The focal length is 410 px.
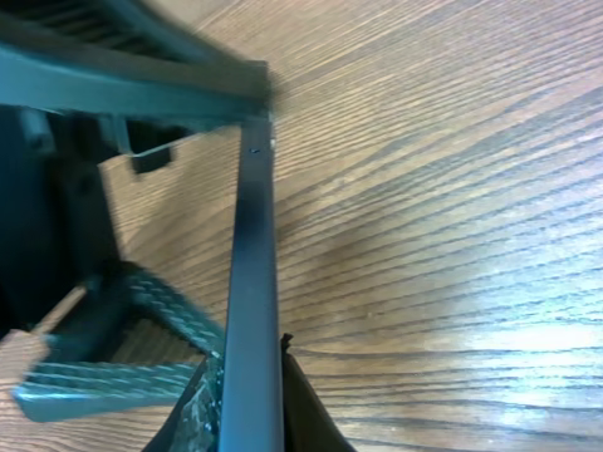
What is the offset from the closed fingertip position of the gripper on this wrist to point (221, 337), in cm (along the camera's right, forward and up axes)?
(-1.9, 5.0, -0.5)

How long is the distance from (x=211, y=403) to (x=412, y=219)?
7.56 inches

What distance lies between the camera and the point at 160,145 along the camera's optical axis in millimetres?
181

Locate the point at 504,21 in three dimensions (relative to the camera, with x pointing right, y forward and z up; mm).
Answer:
(124, 262, 125)

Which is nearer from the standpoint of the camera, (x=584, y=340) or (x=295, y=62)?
(x=584, y=340)

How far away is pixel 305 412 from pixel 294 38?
353 mm

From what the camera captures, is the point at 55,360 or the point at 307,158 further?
the point at 307,158

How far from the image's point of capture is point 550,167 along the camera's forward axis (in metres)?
0.21

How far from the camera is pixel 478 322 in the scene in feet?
0.66

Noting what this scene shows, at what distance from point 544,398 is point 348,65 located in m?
0.24

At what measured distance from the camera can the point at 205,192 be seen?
0.34 m

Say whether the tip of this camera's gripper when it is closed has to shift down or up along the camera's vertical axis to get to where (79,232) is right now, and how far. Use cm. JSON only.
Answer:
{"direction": "up", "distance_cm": 3.2}

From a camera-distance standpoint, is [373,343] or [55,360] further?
[373,343]

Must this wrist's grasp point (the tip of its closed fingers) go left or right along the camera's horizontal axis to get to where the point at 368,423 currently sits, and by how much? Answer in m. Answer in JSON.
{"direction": "right", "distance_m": 0.043}

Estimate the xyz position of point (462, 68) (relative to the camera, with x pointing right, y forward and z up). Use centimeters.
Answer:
(9.9, 26.3, 9.8)

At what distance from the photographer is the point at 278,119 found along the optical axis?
0.33 m

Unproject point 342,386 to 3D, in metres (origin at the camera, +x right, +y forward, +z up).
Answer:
(0.021, 0.220, -0.085)

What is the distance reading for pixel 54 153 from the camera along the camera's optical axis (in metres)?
0.13

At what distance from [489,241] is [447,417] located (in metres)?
0.09

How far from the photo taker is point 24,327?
0.14m

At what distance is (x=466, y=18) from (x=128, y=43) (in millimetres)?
260

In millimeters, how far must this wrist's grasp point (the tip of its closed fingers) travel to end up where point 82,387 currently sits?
72

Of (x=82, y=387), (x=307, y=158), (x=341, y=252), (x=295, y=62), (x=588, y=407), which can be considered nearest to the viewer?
(x=82, y=387)

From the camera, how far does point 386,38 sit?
0.30 m

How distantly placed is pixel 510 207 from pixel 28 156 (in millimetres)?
215

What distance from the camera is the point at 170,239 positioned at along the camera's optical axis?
0.33 m

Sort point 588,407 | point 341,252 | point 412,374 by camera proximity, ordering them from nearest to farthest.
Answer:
point 588,407 → point 412,374 → point 341,252
